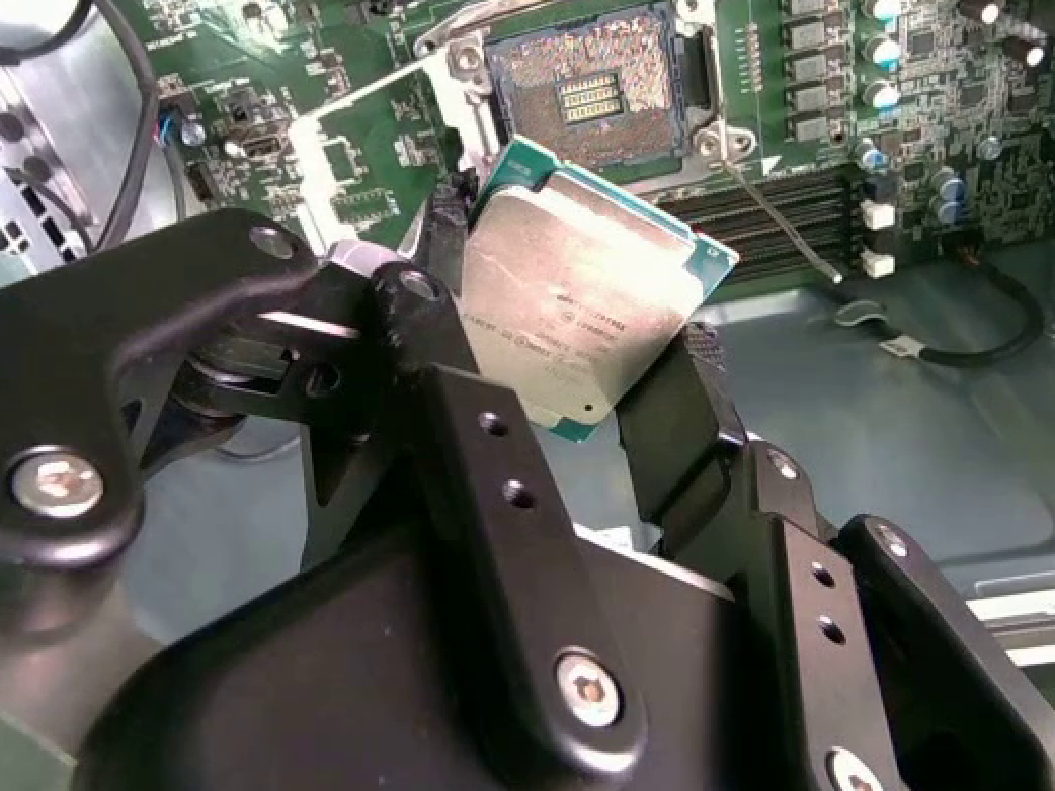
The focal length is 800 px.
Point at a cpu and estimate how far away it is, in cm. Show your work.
Position in the image: (580, 316)
Edges: (466, 243), (661, 350)
Size in pixels = √((661 - 466)² + (350 - 243)²) = 222 px
True size ≈ 4.0 cm
Depth = focal length × true size / size in pixels = 800 × 4.0 / 222 = 14.4 cm
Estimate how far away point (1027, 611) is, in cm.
18.0
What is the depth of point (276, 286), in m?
0.102
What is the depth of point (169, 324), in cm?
8.6
